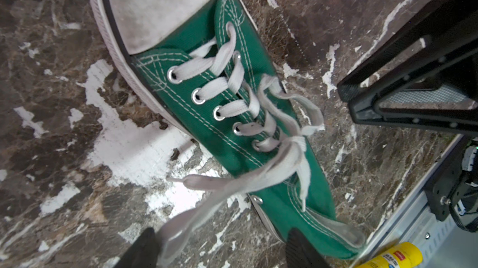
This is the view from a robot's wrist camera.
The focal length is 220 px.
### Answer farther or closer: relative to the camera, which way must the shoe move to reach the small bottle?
farther

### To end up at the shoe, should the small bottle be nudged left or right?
left

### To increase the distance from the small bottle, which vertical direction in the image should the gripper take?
up

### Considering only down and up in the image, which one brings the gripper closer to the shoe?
up

